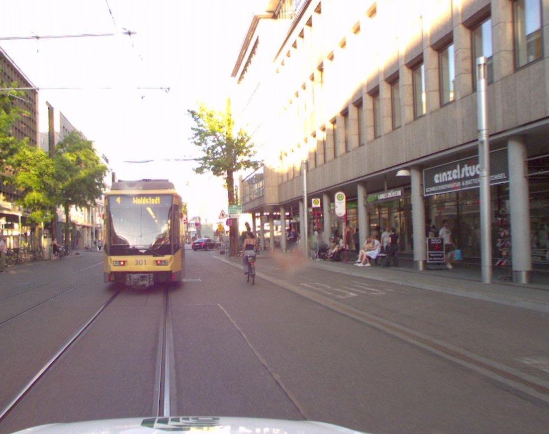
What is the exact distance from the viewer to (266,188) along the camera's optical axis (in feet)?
128

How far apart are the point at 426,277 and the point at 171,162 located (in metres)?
27.2

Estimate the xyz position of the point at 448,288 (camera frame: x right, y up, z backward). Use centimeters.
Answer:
(409, -176, -1303)

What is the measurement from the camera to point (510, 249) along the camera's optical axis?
14.9 metres

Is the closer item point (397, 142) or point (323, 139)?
point (397, 142)

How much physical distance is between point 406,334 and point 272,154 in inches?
1254

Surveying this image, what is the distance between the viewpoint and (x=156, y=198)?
44.3 feet

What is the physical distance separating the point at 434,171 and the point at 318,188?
11553 mm

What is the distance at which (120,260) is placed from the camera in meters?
12.5

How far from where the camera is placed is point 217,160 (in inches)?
1289

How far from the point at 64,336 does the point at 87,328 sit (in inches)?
29.0

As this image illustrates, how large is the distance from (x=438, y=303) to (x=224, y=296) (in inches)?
194

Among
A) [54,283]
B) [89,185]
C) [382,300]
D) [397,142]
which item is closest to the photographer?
[382,300]

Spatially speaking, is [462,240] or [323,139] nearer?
[462,240]

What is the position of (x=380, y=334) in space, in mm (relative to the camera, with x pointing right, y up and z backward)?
(1566, -1845, -8073)

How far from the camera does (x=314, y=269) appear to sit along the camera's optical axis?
21911 millimetres

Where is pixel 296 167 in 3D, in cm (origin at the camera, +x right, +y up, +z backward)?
(113, 328, -3410)

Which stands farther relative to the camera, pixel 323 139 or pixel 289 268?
pixel 323 139

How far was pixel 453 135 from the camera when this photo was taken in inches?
640

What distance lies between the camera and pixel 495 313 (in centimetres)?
992

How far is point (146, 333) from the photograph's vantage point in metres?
7.56

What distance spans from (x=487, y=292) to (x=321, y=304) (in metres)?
3.50

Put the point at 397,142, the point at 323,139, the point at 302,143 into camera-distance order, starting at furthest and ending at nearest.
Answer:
1. the point at 302,143
2. the point at 323,139
3. the point at 397,142
